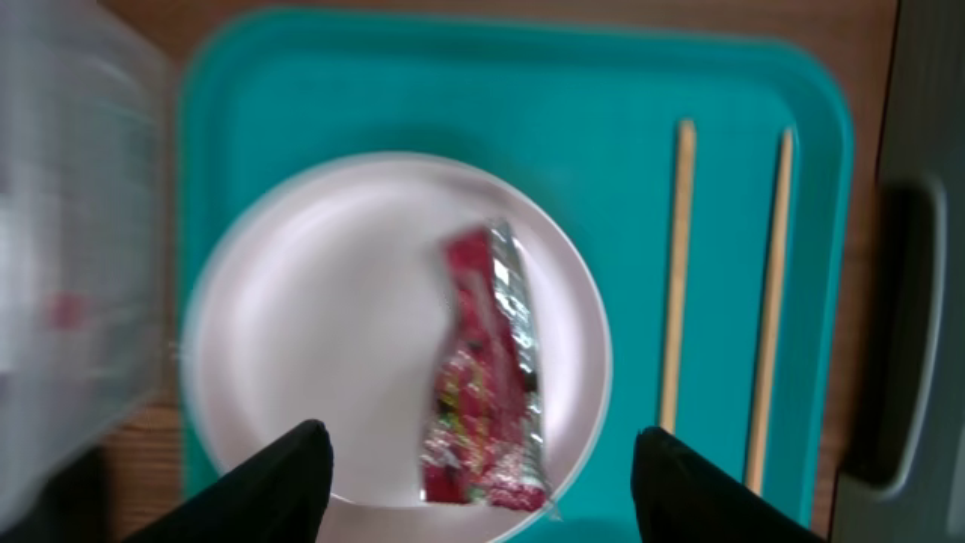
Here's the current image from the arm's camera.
In the gripper's forward direction, the gap from the tips to the teal tray @ 548,104 measures 17.3 centimetres.
The approach depth from the fingertips to the white plate @ 320,315 is about 12.9 centimetres.
Laterally, the teal tray @ 548,104 lies away from the gripper tips by 3.1 centimetres right.
With respect to the gripper tips, the lateral displacement of the white plate @ 320,315 is 7.7 centimetres left.
Relative to where the jaws point in the wrist view, the teal tray @ 548,104 is 4.2 centimetres up.
